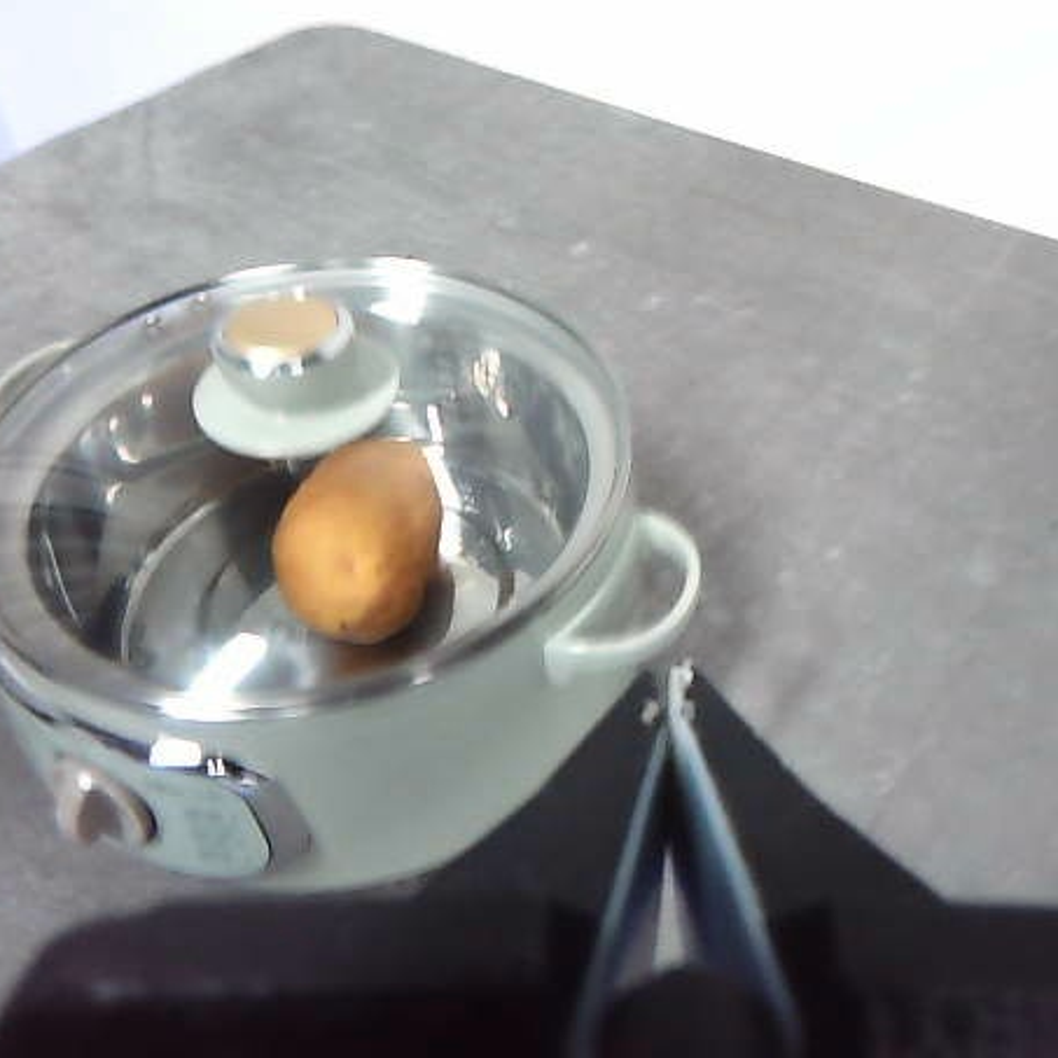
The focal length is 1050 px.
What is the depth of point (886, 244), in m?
0.76
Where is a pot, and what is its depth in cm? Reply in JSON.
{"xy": [209, 736], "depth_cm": 32.0}
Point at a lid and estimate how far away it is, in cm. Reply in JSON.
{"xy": [124, 491], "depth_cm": 44.2}
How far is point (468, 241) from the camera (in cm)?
75.1
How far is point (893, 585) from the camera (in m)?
0.54
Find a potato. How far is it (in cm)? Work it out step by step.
Location: (358, 526)
Edges: (328, 633), (391, 442)
Size in the image = √((391 − 328)² + (633 − 442)²) = 201 px
Real size ≈ 8.6 cm
Distance = focal length × real size / size in the image = 1050 × 8.6 / 201 = 44.9 cm
